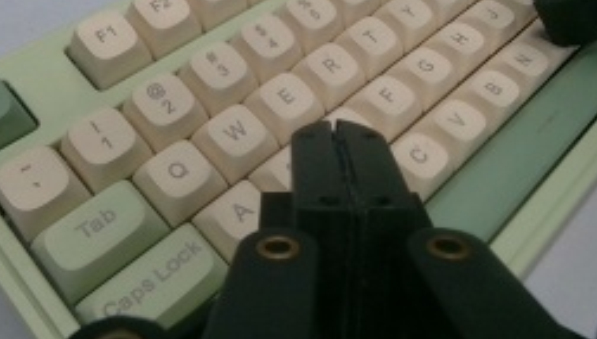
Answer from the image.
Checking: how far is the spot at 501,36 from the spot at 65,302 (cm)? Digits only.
15.4
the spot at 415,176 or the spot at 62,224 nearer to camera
spot at 62,224
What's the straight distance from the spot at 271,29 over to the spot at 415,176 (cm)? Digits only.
6.1
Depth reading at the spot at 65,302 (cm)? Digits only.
11.7
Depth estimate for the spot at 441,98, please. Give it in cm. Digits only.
16.1
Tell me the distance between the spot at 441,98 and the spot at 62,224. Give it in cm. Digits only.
11.4
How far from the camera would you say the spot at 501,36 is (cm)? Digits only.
17.4
